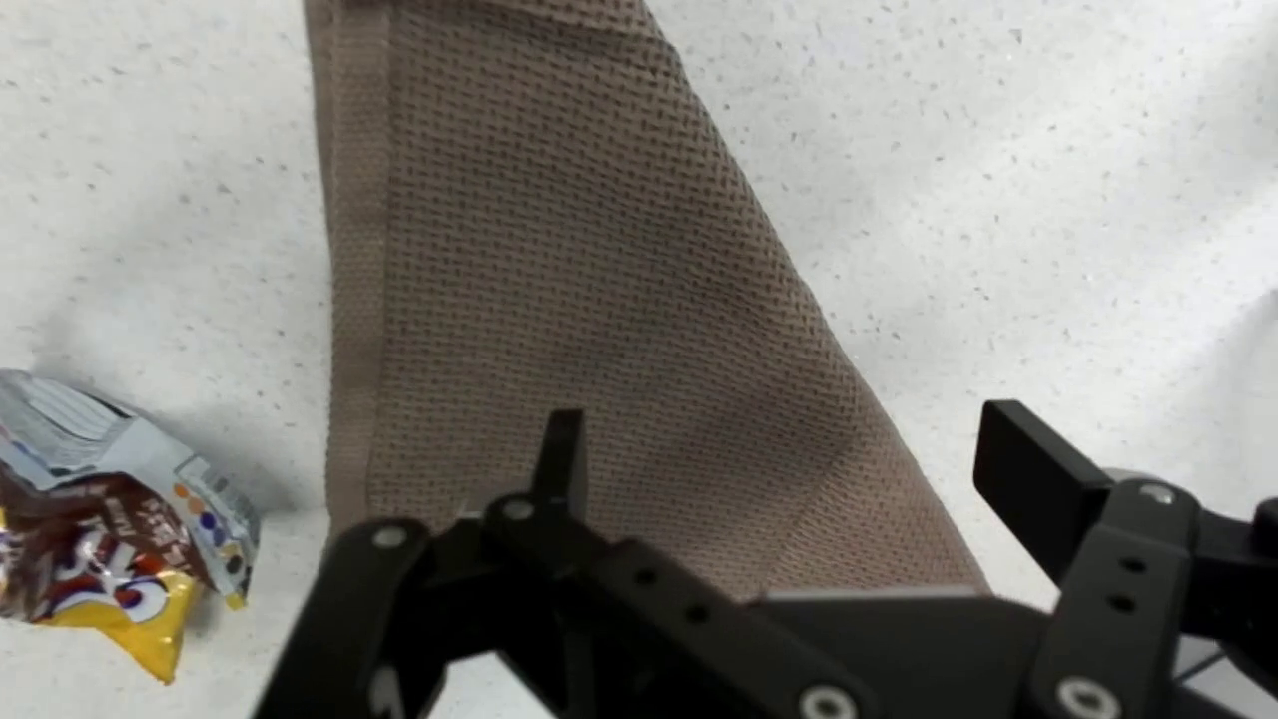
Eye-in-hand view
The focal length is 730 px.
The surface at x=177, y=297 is 0.0 cm above the work surface.
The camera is 24.6 cm above the work surface.
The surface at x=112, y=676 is 0.0 cm above the work surface.
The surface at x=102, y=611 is 2.1 cm above the work surface.
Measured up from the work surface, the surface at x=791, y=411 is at 1.9 cm.
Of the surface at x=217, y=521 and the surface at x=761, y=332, the surface at x=761, y=332 is lower.
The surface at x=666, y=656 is 19.2 cm above the work surface.
